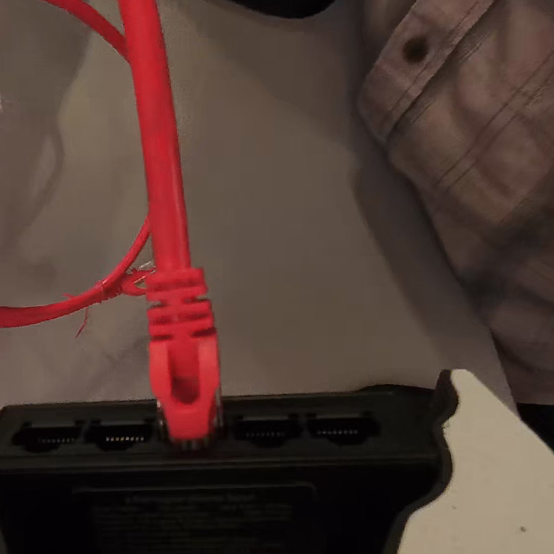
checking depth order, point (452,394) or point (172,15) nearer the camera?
point (452,394)
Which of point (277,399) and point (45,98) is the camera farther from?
point (45,98)
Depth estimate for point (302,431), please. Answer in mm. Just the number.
95
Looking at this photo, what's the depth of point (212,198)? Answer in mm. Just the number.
361
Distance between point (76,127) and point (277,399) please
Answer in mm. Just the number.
298
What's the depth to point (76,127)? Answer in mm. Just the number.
345
